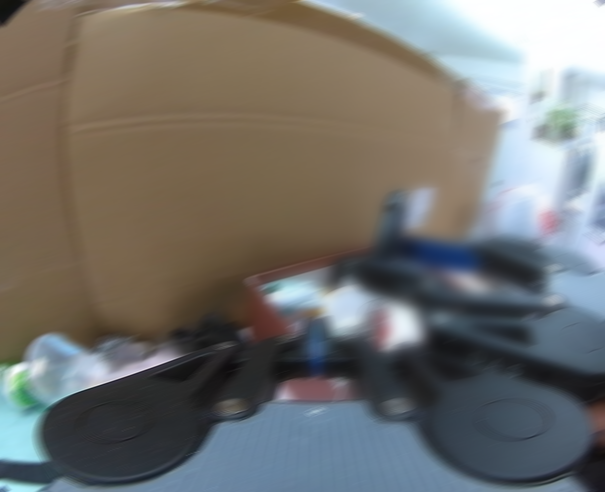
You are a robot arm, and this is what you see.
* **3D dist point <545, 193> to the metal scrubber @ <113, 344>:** 153.9 centimeters
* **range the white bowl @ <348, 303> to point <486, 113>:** 64.0 centimeters
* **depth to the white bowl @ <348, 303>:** 34.3 centimeters
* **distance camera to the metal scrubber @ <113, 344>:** 28.6 centimeters
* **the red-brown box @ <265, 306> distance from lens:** 30.8 centimeters
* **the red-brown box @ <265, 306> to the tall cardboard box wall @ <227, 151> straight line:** 18.2 centimeters
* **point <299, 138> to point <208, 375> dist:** 32.6 centimeters
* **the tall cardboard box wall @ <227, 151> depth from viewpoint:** 30.0 centimeters
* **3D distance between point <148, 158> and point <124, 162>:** 2.8 centimeters
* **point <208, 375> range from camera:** 7.2 centimeters
